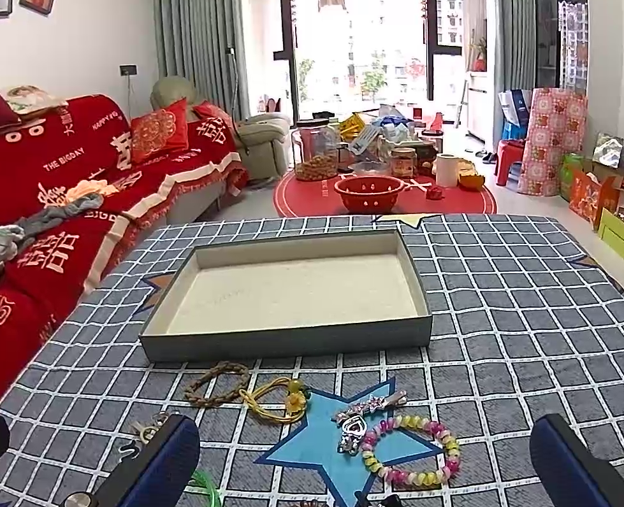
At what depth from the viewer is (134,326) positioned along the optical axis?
447mm

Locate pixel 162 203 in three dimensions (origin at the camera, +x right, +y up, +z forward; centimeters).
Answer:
(-64.5, 22.7, 160.0)

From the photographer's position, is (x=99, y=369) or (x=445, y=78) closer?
(x=99, y=369)

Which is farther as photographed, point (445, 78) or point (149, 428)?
point (445, 78)

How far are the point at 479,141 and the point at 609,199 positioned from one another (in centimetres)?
245.1

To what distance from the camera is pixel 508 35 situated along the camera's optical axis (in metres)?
2.777

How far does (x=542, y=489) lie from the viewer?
19.6 centimetres

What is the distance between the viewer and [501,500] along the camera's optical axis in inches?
7.86

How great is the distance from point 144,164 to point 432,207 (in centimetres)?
180.9

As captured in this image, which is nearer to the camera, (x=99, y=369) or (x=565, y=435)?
(x=565, y=435)

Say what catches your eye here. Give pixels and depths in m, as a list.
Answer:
- flower charm [295, 400]: 0.301 m

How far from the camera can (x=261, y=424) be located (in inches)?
11.57

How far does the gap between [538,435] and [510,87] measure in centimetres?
370.4

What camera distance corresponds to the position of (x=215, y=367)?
1.151 feet

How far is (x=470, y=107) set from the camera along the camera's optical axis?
4.121m

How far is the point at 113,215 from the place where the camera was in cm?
130.1

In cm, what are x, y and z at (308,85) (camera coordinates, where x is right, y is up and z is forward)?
(-9.7, 212.6, 462.9)

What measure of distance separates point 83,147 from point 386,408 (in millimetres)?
2175
